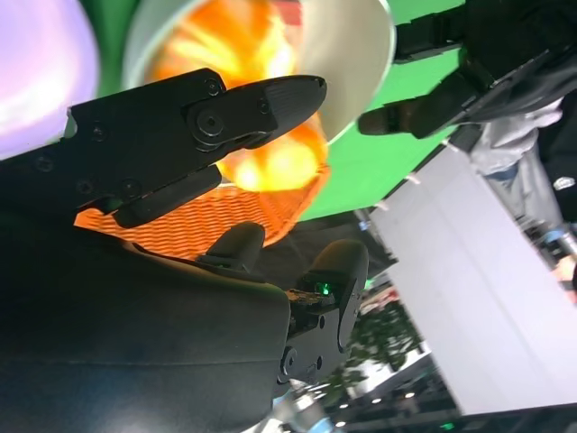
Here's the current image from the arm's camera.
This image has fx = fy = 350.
point x=400, y=278 z-depth = 2.851 meters
point x=39, y=90 z-depth = 0.253 meters
point x=243, y=373 z-depth = 0.069 meters
point x=534, y=59 z-depth = 0.197 meters
point x=416, y=387 z-depth = 4.991 meters
point x=158, y=176 z-depth = 0.072 meters
point x=527, y=207 distance from viewpoint = 0.843 meters
